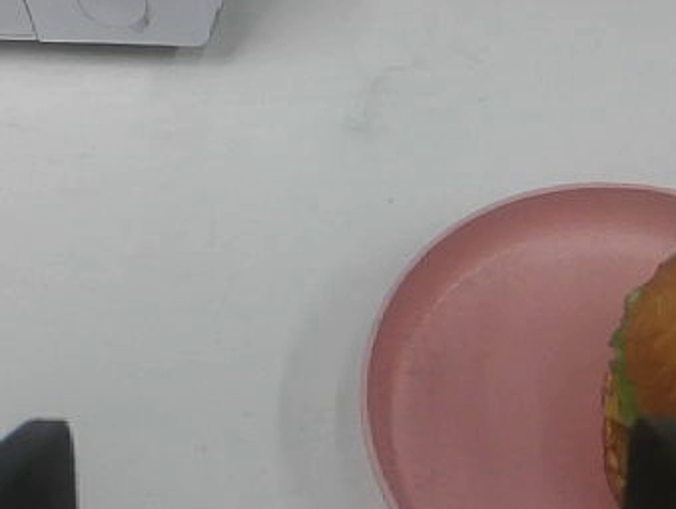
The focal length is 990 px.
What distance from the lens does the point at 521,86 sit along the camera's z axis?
51.5 centimetres

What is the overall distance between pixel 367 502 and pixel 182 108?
239mm

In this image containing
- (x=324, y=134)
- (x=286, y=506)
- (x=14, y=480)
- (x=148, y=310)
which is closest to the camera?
(x=14, y=480)

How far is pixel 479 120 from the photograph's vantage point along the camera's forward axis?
50.1 centimetres

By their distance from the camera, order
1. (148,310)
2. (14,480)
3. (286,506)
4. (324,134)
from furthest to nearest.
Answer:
(324,134) → (148,310) → (286,506) → (14,480)

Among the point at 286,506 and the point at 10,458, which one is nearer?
the point at 10,458

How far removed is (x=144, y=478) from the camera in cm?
38.8

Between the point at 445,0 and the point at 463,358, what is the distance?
0.24 m

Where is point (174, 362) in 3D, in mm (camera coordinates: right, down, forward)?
(-68, 45, 420)

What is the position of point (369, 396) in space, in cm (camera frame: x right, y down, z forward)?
(1.2, 5.5, 38.7)

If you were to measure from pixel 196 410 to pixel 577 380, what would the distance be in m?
0.15

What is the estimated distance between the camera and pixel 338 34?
0.55 m

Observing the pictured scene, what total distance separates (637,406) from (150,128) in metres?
0.29

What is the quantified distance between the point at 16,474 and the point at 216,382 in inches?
12.38

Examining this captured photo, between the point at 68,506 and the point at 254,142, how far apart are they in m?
0.39

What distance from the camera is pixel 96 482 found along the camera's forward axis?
388 mm

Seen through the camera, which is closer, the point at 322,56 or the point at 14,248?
the point at 14,248

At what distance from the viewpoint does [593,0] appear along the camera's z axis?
21.95 inches

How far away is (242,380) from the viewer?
0.41 m

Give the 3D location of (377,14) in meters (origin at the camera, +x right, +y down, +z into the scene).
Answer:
(0.023, -0.135, 0.558)

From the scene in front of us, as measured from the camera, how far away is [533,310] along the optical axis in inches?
16.56

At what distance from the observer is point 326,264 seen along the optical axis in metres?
0.45

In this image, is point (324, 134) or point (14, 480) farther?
point (324, 134)
